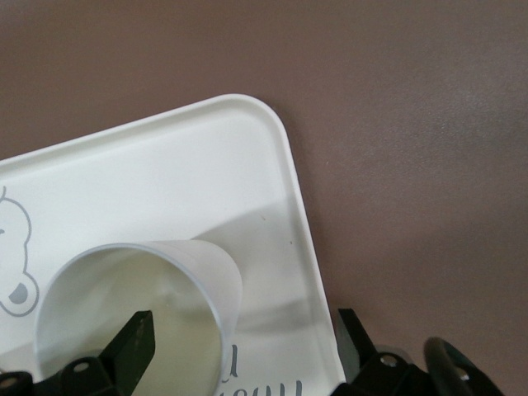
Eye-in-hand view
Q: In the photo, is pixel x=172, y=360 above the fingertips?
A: no
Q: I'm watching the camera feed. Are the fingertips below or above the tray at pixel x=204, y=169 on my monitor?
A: below
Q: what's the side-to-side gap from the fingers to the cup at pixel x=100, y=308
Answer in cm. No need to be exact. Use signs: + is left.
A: 7
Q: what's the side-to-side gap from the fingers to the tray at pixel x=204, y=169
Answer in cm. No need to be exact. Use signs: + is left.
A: 3
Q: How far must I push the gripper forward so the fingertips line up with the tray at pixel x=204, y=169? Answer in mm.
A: 45
